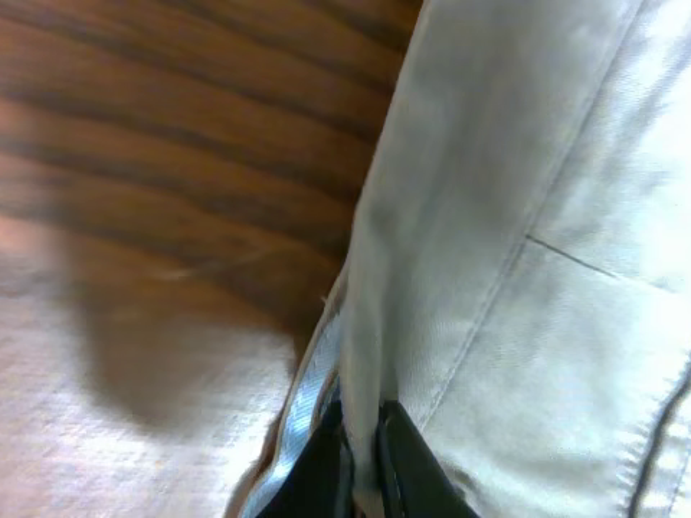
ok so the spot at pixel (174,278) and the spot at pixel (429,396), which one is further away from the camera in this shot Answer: the spot at pixel (429,396)
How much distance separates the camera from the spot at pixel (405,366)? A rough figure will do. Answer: 115 mm
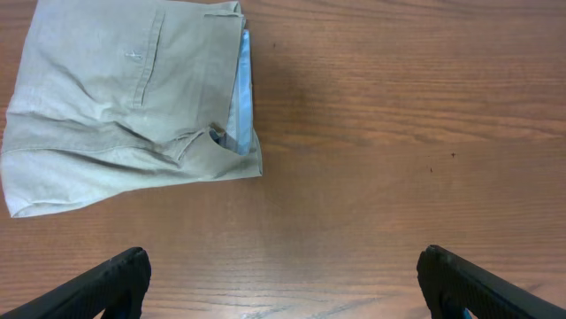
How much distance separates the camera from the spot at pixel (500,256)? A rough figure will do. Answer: 344 mm
